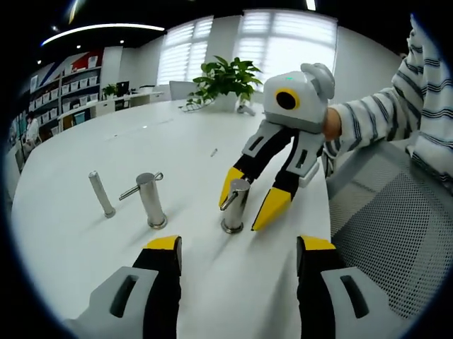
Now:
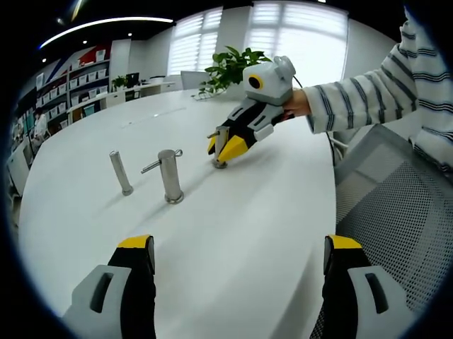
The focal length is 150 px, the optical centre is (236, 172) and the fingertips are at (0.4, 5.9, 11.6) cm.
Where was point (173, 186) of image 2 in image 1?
[156, 210]
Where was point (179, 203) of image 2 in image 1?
[162, 228]
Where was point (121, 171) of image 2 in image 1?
[101, 192]
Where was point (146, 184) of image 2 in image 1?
[128, 206]
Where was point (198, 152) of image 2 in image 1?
[183, 171]
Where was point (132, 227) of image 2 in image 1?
[116, 252]
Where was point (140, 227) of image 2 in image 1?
[124, 254]
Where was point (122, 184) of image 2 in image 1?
[104, 206]
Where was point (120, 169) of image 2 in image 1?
[100, 190]
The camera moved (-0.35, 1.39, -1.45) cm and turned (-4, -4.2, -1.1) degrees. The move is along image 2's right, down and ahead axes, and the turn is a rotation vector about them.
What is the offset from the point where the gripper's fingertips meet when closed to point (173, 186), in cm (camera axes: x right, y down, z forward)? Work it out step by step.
Match in image 1: (156, 210)
Lens distortion: too large to triangulate
Depth ≈ 16.0 cm
Right of the camera ≈ -7.2 cm
Down from the camera ≈ 1.5 cm
Offset = (right, down, depth) − fingertips = (-7.2, 1.5, 16.0) − (0.4, 5.9, 11.6) = (-7.6, -4.4, 4.4) cm
Would the fingertips close on that exact spot? no
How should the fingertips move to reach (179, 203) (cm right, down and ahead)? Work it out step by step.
Match in image 1: (162, 228)
Lens distortion: too large to triangulate
Depth ≈ 17.3 cm
Right of the camera ≈ -7.1 cm
Down from the camera ≈ 3.8 cm
Offset = (right, down, depth) − fingertips = (-7.1, 3.8, 17.3) − (0.4, 5.9, 11.6) = (-7.5, -2.1, 5.7) cm
Would the fingertips close on that exact spot? no
